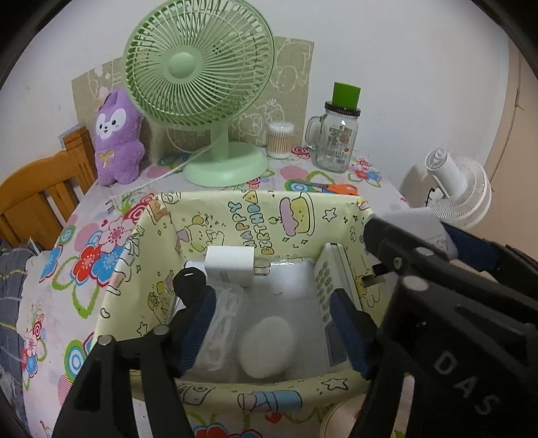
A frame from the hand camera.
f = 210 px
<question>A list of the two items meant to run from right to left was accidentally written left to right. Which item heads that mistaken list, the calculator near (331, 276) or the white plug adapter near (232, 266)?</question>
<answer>the white plug adapter</answer>
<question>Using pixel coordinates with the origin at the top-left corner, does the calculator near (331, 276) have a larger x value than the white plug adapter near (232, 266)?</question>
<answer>yes</answer>
